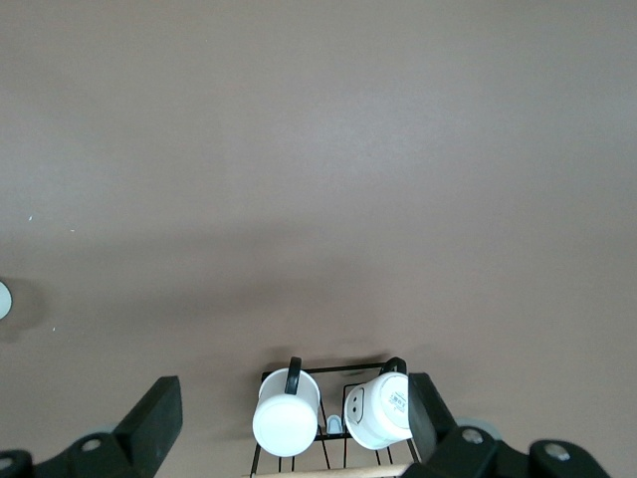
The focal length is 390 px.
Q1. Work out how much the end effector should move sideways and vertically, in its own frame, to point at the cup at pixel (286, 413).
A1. left 3 centimeters; down 20 centimeters

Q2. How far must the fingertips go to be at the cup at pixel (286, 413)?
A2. approx 38 centimeters

